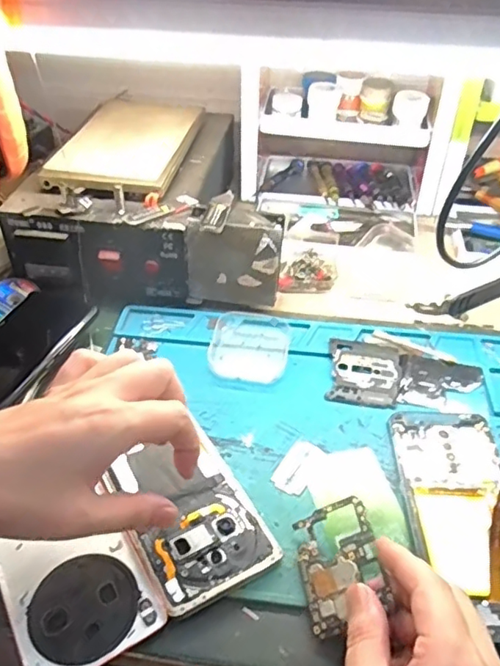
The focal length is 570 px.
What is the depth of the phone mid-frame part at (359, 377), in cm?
45.9
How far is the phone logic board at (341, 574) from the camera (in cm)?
32.8
